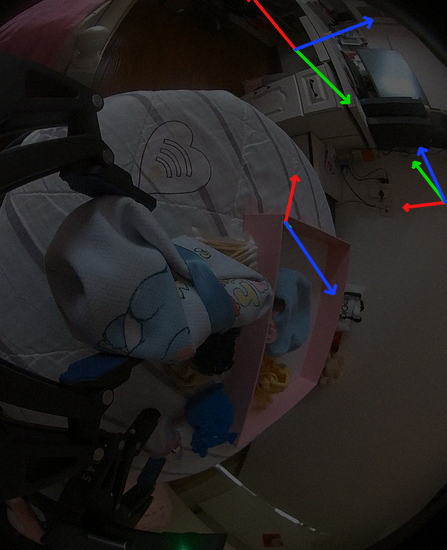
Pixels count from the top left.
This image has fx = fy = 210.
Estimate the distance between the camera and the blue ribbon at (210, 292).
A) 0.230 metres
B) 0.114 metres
B
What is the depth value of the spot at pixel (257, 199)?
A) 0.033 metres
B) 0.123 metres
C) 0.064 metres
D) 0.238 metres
D
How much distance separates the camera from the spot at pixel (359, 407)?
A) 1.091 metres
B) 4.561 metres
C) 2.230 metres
A
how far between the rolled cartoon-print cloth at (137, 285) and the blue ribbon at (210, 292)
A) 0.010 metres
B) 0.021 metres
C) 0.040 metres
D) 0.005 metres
C
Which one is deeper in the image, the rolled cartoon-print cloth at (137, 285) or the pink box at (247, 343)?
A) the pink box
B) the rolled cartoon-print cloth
A
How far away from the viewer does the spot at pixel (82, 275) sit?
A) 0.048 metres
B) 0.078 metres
B
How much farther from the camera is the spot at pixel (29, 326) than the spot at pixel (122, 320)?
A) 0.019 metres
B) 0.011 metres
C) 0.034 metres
C
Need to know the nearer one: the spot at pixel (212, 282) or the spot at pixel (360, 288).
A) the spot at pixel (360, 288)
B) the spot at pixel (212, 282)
B
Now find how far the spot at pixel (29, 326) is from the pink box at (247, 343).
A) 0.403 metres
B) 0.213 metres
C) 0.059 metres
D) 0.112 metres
B
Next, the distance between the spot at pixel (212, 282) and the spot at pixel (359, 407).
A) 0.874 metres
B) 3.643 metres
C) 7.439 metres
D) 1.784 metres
D
